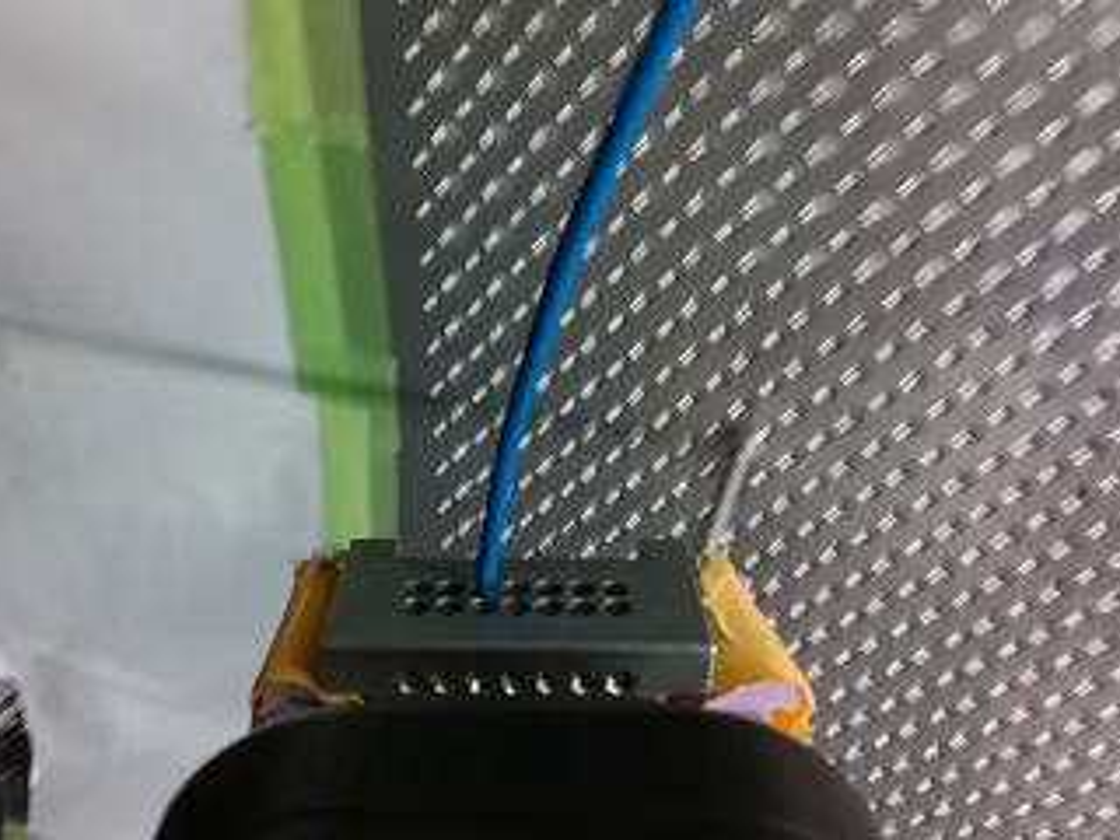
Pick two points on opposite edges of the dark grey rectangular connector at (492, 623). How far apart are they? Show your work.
Actual size ≈ 4.1 cm
Opposite edges: (327, 623), (705, 623)
Size in pixels = 705 - 327 = 378 px
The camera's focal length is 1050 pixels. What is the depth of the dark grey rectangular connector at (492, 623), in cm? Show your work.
Depth = focal length × actual size / size in pixels = 1050 × 4.1 / 378 = 11.4 cm
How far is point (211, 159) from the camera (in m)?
0.451
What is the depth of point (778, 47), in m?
0.351
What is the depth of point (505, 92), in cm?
39.1
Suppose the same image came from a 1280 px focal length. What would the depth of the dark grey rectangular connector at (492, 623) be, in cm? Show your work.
Depth = focal length × actual size / size in pixels = 1280 × 4.1 / 378 = 13.9 cm
